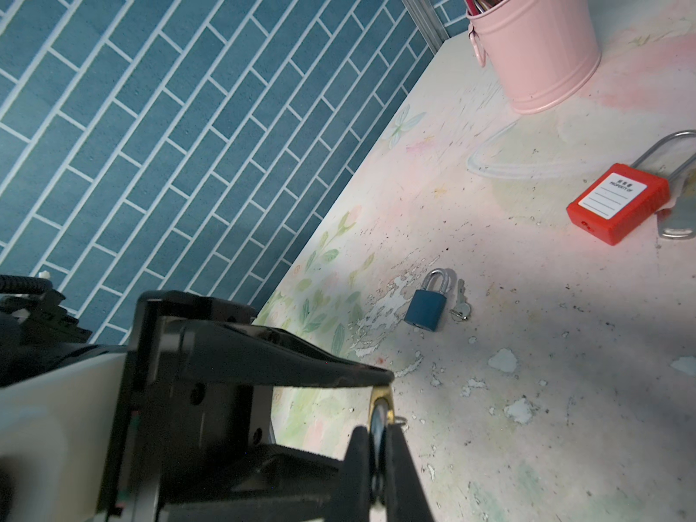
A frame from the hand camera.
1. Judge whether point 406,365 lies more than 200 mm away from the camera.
yes
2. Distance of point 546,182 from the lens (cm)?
approx. 27 cm
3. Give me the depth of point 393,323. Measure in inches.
approx. 13 in
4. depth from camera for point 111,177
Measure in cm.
approx. 55 cm
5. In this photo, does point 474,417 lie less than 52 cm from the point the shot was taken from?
yes
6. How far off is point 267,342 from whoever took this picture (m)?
approx. 0.12 m
